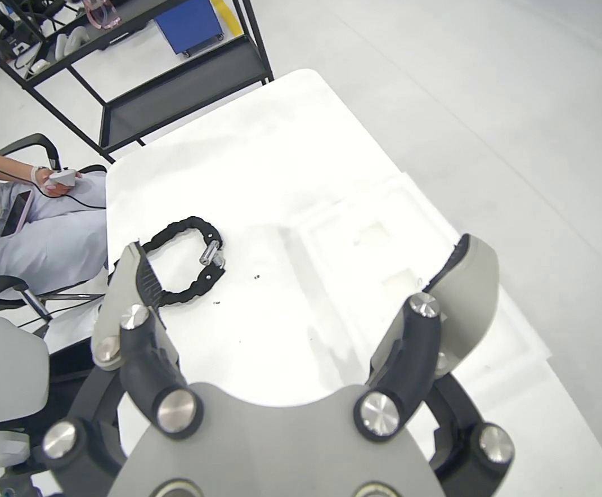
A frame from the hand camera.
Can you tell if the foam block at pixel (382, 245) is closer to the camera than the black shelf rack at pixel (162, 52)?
Yes
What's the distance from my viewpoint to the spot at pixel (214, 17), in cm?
166.8 centimetres
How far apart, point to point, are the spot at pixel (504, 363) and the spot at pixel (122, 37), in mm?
3265 millimetres
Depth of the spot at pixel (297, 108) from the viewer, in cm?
57.9 centimetres
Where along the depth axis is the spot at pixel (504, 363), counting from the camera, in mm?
318 millimetres
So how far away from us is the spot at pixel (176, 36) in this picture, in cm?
164.2 centimetres
